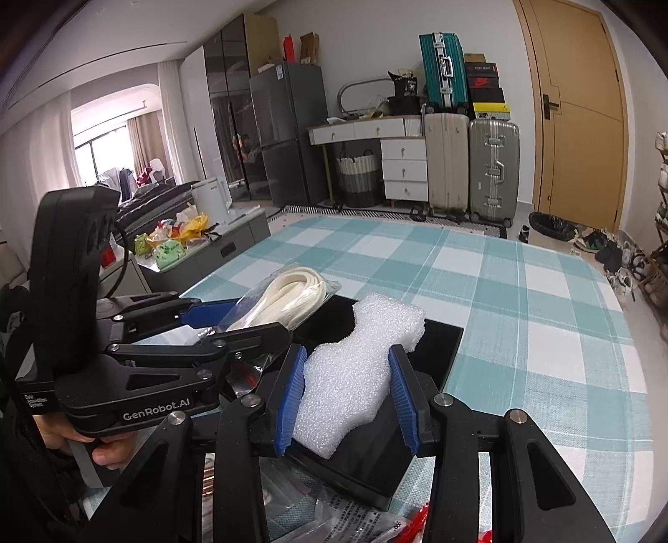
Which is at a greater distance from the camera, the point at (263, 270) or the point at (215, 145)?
the point at (215, 145)
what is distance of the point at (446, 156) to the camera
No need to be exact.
5 feet
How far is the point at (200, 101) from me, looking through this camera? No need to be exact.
7 feet
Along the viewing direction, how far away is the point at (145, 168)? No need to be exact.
9 feet
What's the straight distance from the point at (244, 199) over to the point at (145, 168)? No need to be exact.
7 feet
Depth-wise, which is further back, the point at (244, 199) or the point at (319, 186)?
the point at (244, 199)
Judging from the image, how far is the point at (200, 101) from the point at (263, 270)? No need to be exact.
11 feet
